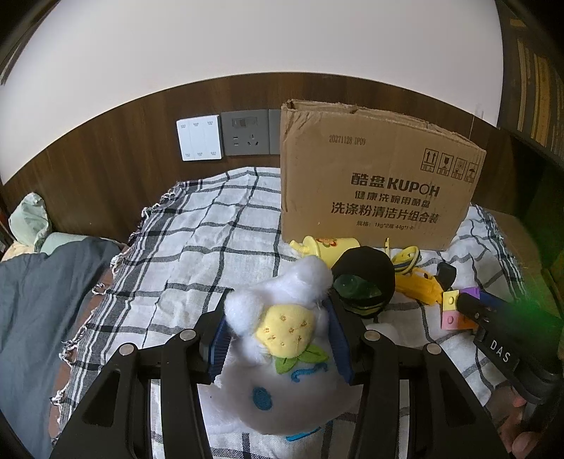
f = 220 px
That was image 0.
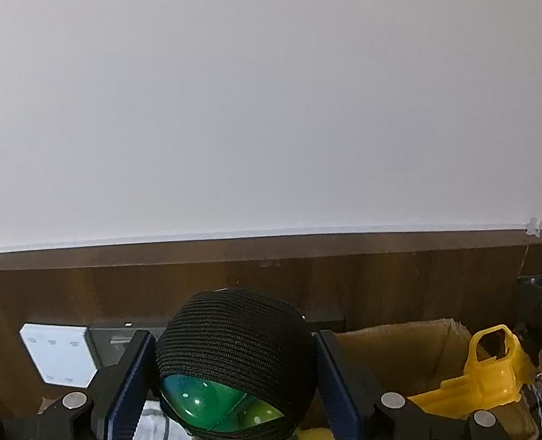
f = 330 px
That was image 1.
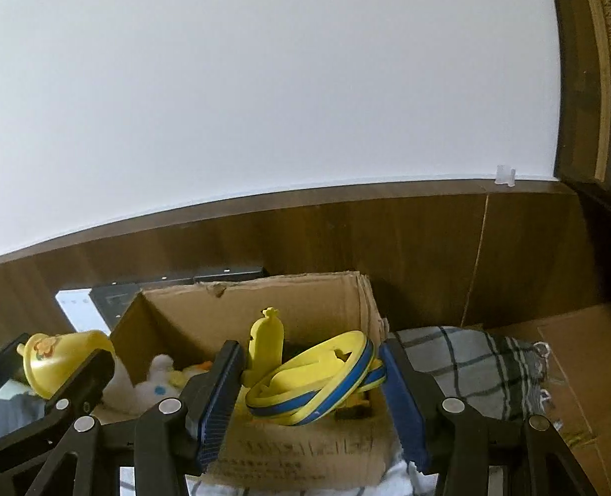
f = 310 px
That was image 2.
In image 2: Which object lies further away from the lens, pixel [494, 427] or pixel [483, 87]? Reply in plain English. Pixel [483, 87] is the farther one.
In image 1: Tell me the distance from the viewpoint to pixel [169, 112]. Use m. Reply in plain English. I'd estimate 0.272 meters.
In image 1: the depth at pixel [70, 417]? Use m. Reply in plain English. Estimated at 0.056 meters.
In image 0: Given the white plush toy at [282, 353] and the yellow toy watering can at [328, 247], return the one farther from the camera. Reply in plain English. Probably the yellow toy watering can.
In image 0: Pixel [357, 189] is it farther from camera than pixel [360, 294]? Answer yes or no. Yes
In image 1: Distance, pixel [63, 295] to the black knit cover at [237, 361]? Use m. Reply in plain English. It comes to 0.271 meters.
